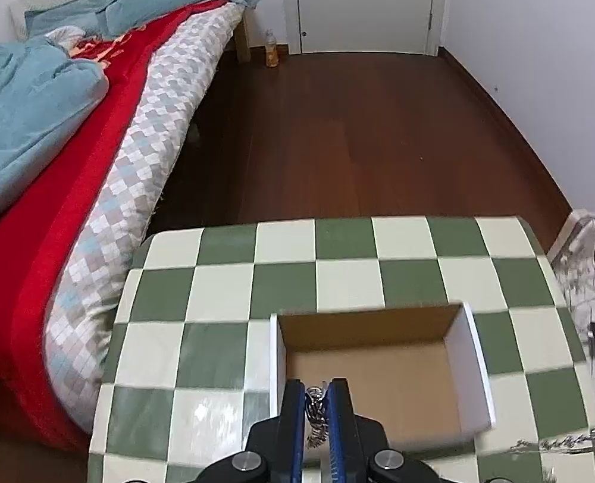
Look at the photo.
How far away from the viewer does the green-and-cream checkered table near (215, 300) sit? Give it in millimetres. Roughly is fine. Number only.
409
How much more depth does the spot at (260, 267) have than the spot at (460, 400)? Give it in millimetres. Roughly is fine. Number only.
136
Assess if the open white cardboard box near (480, 375) is at a larger distance from the camera than the spot at (16, 229). Answer yes or no.
No
Need depth of the spot at (228, 159) from the camera. Give it in millimetres. Roughly is fine. Number only.
1332
What is the distance between the camera and the spot at (338, 39)? Give it in millimetres. Roughly is fine. Number only.
1989
What's the range from the camera to the spot at (572, 221)? Give it in millimetres. Roughly is fine. Number only.
639
What's the distance to the spot at (14, 367) from the camera position? Give it in millimetres. Roughly is fine. Number only.
343
